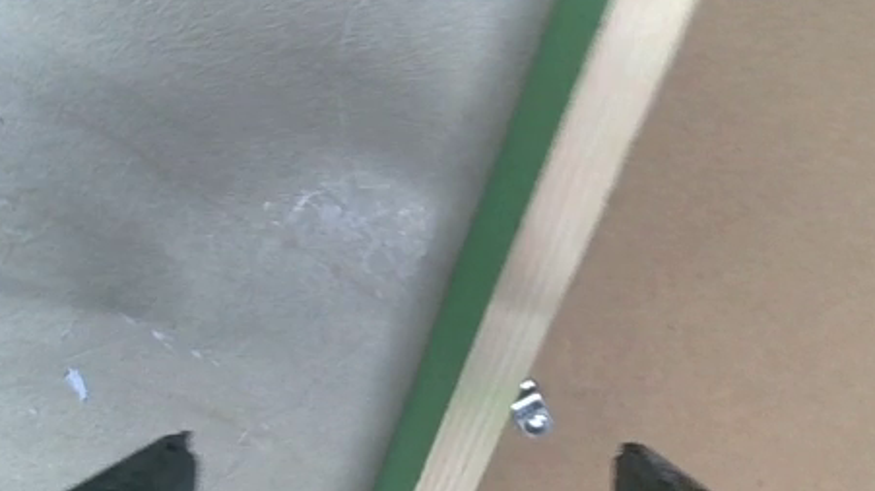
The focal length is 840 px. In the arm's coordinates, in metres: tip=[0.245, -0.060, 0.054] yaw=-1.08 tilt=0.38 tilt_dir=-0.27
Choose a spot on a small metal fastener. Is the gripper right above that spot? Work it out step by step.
Small metal fastener: at (530, 414)
Where the gripper would land: (361, 335)
Offset right in the picture: about 0.037 m
Offset up in the picture: about -0.022 m
Picture right, in the arm's axes = (cos(yaw), sin(yaw)) = (cos(-1.08), sin(-1.08)) = (0.471, -0.882)
Picture up, in the arm's axes = (-sin(yaw), cos(yaw)) = (0.882, 0.471)
Move = offset right * picture right + offset up * picture up = 0.037 * (0.471, -0.882) + (-0.022) * (0.882, 0.471) = (-0.002, -0.043) m
New position = tip + move = (0.245, -0.060) + (-0.002, -0.043) = (0.243, -0.103) m
Length of the move = sqrt((-0.002)^2 + (-0.043)^2) = 0.043 m
Lined up (within 0.02 m)? 0.043 >= 0.02, so no
